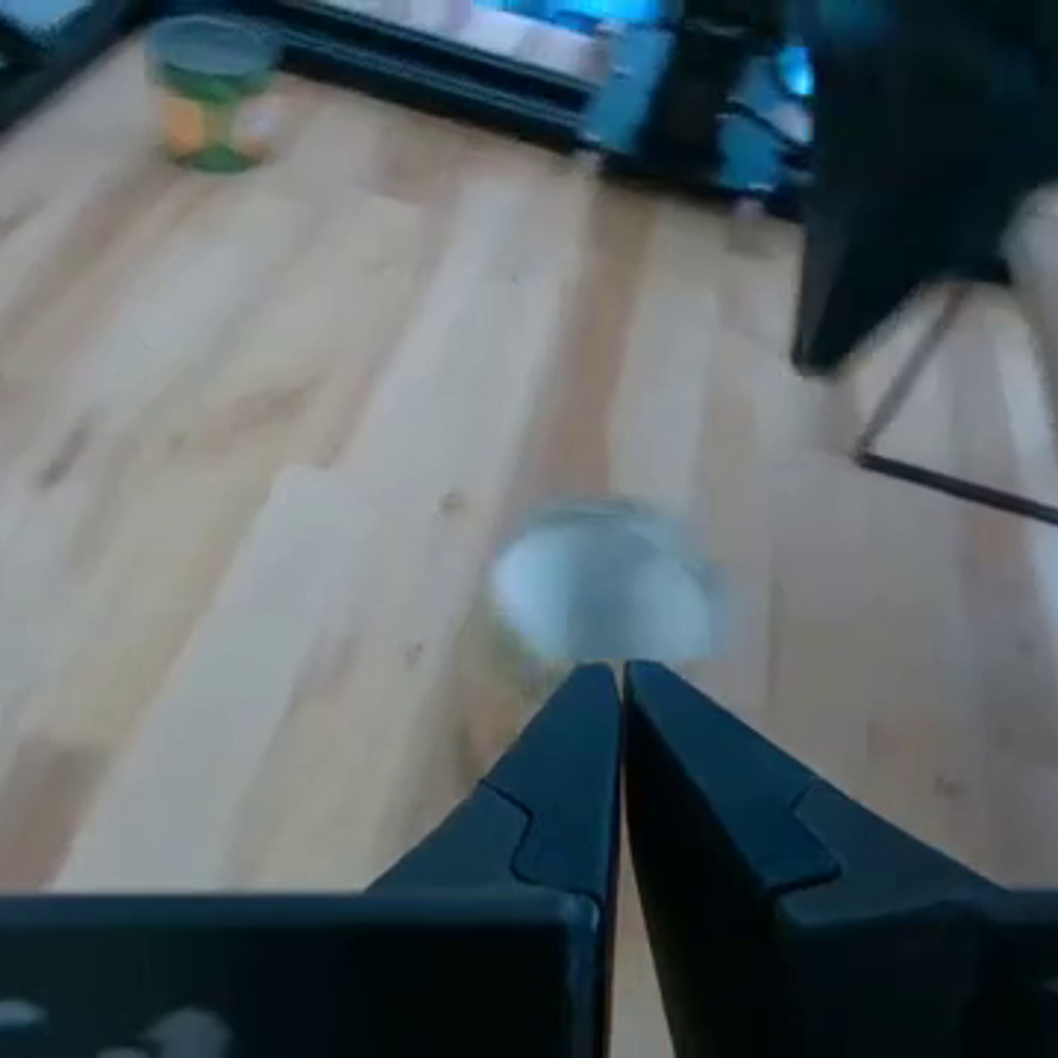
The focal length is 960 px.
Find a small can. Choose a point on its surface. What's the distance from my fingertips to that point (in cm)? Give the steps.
Where the fingertips would meet: pixel (617, 705), depth ≈ 11.0 cm
Small can: pixel (210, 54), depth ≈ 50.7 cm
Ahead = object depth - fingertip depth = 50.7 - 11.0 = 39.7 cm
Right of the fingertips ≈ -18.1 cm
Down from the fingertips ≈ -27.9 cm
Total distance = sqrt(ahead^2 + right^2 + down^2) = sqrt(39.7^2 + (-18.1)^2 + (-27.9)^2) = 51.8 cm
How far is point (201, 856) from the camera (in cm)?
30.2
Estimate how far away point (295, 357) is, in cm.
45.5
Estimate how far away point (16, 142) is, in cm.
51.8
